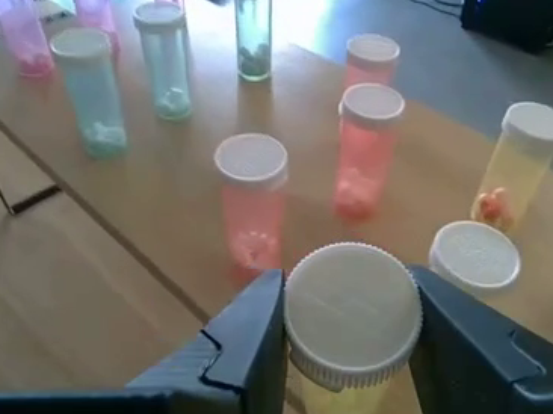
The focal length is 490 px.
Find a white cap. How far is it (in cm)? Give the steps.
Location: (352, 313)
Opposite edges: (343, 244), (362, 386)
Size in the image = √((362 − 343)² + (386 − 244)²) = 143 px
True size ≈ 2.7 cm
Distance from the camera = focal length × true size ÷ size in the image = 490 × 2.7 ÷ 143 = 9.3 cm
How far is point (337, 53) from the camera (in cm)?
238.3
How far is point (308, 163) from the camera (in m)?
0.271
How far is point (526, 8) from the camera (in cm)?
247.5
